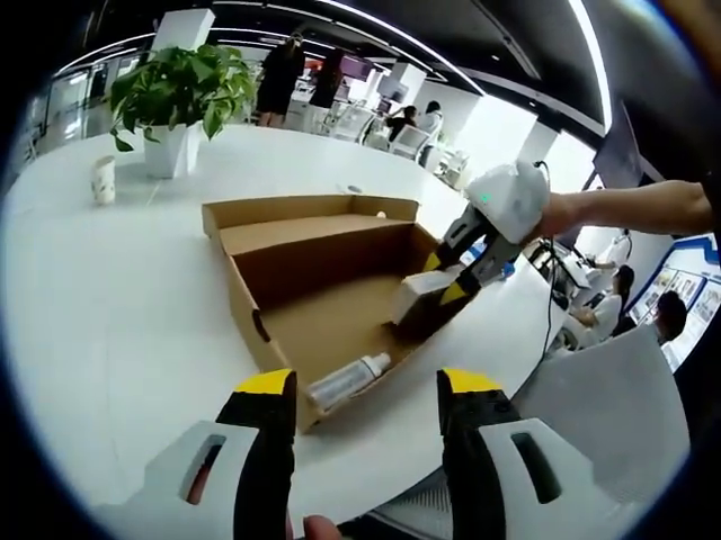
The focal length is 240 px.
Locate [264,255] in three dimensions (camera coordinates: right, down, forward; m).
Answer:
(-0.101, -0.012, 0.213)

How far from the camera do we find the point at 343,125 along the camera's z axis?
2.44 metres

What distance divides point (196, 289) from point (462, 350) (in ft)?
1.26

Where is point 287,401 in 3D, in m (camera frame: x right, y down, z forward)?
(-0.033, 0.053, 0.080)

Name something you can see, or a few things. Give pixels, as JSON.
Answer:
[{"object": "white table", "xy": [124, 315]}, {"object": "potted plant", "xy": [180, 96]}, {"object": "paper cup", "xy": [104, 178]}]

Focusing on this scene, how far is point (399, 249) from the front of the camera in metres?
0.40

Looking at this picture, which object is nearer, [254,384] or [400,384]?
[254,384]

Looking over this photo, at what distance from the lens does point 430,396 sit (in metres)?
0.26

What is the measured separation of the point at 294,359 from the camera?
22.7 centimetres

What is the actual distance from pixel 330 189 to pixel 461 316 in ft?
1.39

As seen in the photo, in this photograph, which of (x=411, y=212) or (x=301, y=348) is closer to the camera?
(x=301, y=348)

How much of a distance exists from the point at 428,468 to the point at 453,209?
0.85 m

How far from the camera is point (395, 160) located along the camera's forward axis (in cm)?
115.1

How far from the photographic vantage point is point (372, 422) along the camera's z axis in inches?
8.24

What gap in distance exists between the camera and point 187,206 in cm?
32.5

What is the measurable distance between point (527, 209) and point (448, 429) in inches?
7.62

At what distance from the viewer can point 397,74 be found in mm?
5014

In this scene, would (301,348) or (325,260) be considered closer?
(301,348)
